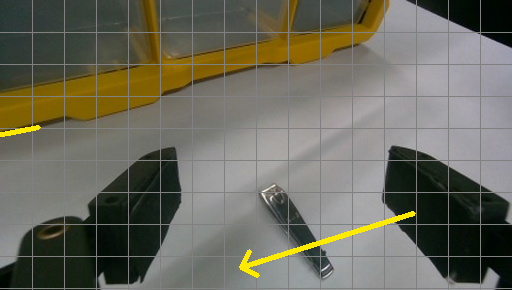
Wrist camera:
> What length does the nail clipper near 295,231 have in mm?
59mm
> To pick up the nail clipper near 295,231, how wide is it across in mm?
11mm
